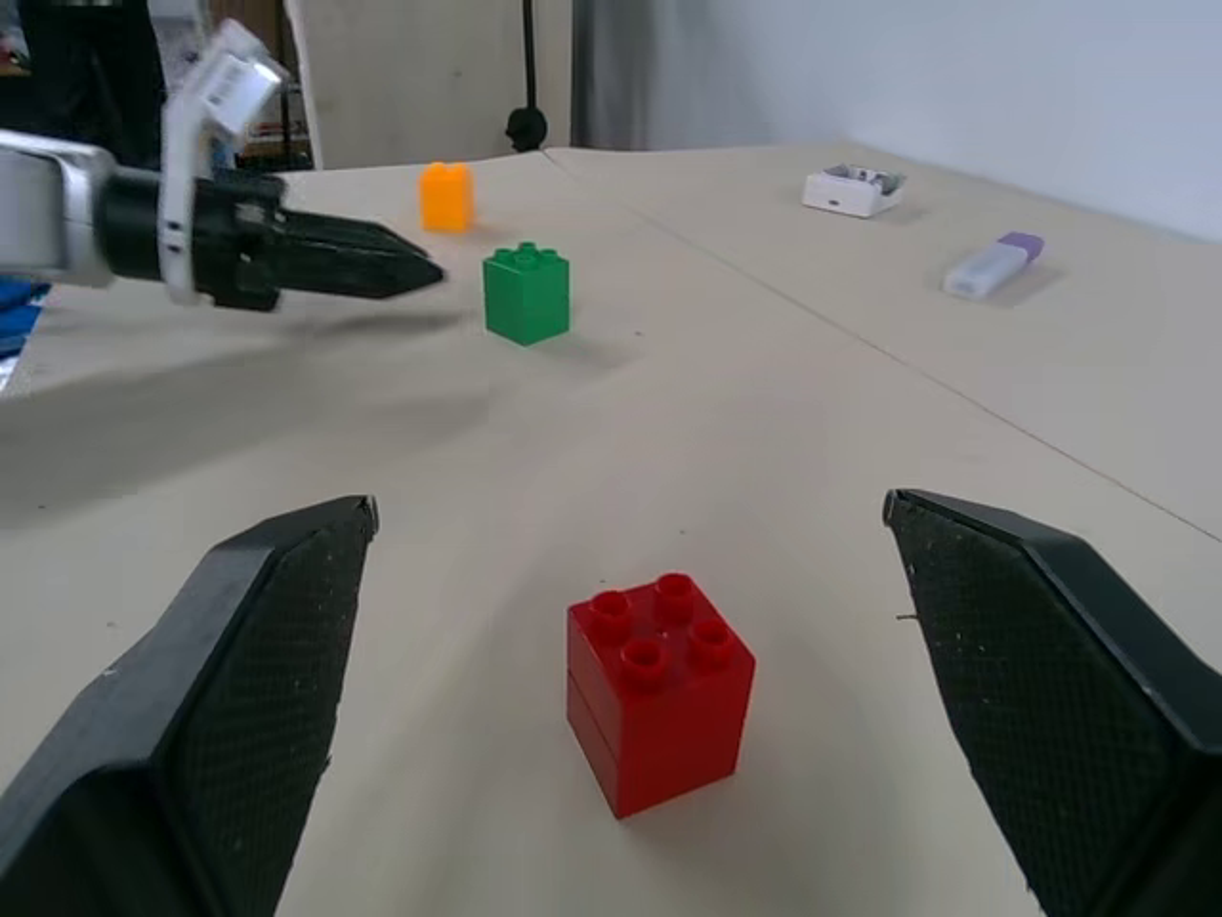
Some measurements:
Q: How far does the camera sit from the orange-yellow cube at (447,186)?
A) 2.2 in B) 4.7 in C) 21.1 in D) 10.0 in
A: C
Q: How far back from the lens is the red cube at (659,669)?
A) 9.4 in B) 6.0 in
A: B
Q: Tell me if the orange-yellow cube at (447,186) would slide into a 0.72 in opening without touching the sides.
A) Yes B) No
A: B
